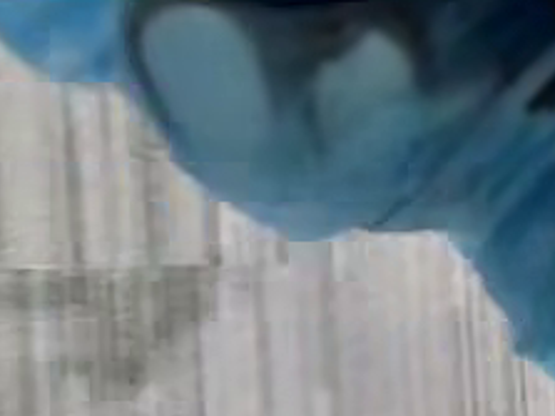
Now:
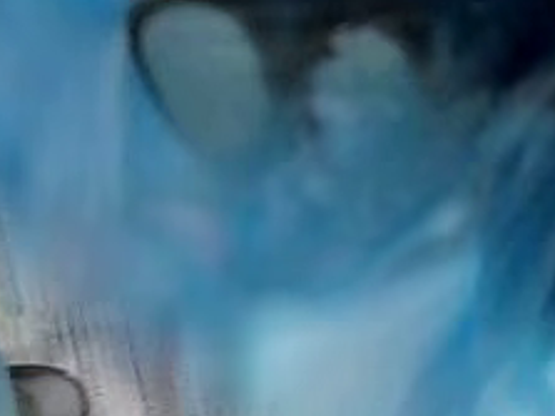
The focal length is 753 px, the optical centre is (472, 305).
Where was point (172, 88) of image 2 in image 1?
on the gripper
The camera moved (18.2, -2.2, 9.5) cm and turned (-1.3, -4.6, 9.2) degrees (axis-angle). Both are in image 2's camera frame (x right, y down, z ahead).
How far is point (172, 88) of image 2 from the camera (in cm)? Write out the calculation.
Match in image 1: it moves with the camera, so can't triangulate
Estimated depth ≈ 9.9 cm
